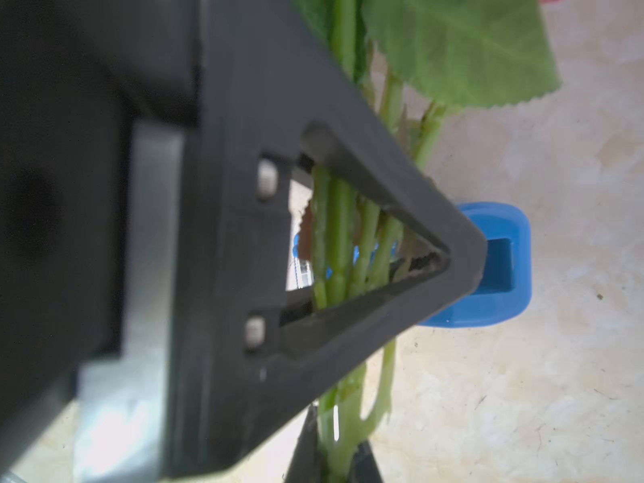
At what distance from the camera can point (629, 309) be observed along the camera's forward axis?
15.0 centimetres

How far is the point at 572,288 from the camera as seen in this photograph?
15.5 centimetres

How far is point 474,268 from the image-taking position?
70 millimetres

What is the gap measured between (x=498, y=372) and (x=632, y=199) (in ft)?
0.395

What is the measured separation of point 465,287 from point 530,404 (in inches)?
6.37

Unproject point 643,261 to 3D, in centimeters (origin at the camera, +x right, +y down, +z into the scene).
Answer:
(18.6, 1.0, 14.7)

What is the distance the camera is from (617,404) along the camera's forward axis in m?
0.156

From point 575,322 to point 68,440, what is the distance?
0.386m

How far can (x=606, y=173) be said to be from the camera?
0.146 metres

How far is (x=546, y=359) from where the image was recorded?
0.528 ft

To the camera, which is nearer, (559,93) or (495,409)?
(559,93)

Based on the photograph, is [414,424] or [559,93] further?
[414,424]

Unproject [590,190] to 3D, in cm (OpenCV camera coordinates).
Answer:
(15.4, -2.7, 14.8)

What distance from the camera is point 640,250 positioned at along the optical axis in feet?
0.482

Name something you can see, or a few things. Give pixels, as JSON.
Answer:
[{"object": "tape dispenser", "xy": [508, 301]}, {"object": "bouquets", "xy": [339, 234]}]

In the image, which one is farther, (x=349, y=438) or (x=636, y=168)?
(x=636, y=168)

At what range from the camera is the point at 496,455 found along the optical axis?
17.2 cm

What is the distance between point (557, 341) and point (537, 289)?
3.4 centimetres
